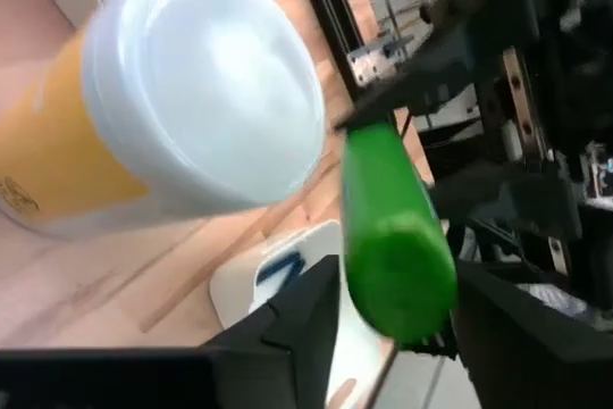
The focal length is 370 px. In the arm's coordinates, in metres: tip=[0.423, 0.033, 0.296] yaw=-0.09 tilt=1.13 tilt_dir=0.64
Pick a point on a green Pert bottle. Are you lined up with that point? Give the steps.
Green Pert bottle: at (399, 260)
Going straight down, the gripper lands at: (39, 300)
Gap right in the picture ≈ -0.023 m, ignoring height (the point only appears right of the landing spot because of the viewpoint)
Gap up in the picture ≈ -0.001 m
Picture right, in the arm's axes = (cos(yaw), sin(yaw)) = (cos(-0.09), sin(-0.09)) = (0.996, -0.090)
Picture up, in the arm's axes = (-sin(yaw), cos(yaw)) = (0.090, 0.996)
Move = gap right × picture right + gap up × picture up = -0.023 × (0.996, -0.090) + (-0.001) × (0.090, 0.996) = (-0.023, 0.001) m
Goal = tip + move = (0.423, 0.033) + (-0.023, 0.001) = (0.400, 0.034) m
Length of the move = √((-0.023)² + 0.001²) = 0.023 m
Lined up (within 0.02 m)? 0.023 ≥ 0.02, so no
